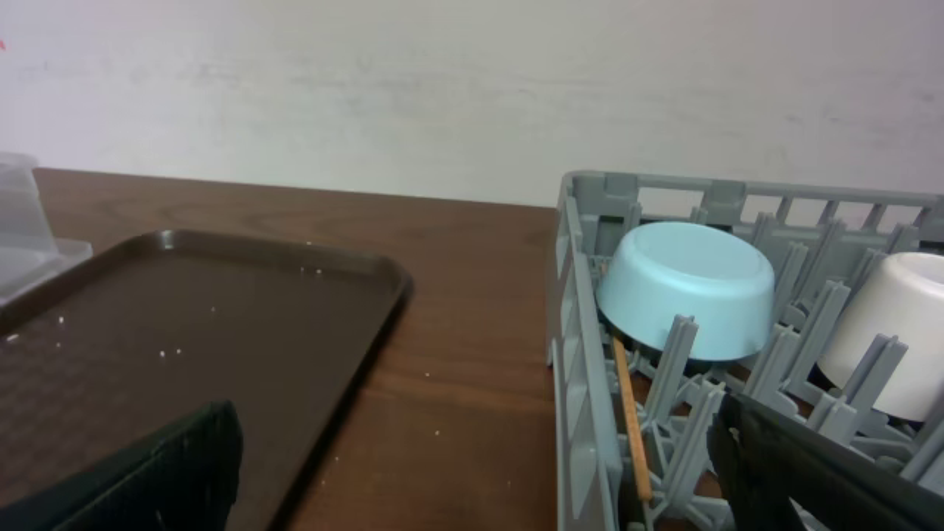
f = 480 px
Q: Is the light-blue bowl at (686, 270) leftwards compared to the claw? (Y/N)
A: N
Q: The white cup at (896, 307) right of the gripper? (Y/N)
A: Y
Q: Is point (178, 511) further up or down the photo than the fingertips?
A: down
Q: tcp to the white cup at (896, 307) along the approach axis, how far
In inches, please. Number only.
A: 7
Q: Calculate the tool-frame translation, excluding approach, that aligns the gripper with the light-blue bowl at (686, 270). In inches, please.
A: right 5, down 2
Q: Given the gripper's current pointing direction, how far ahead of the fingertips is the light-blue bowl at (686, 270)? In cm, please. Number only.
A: 20
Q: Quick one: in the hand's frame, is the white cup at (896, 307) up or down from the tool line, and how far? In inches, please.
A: down 3
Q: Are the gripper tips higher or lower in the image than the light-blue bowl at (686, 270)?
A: lower
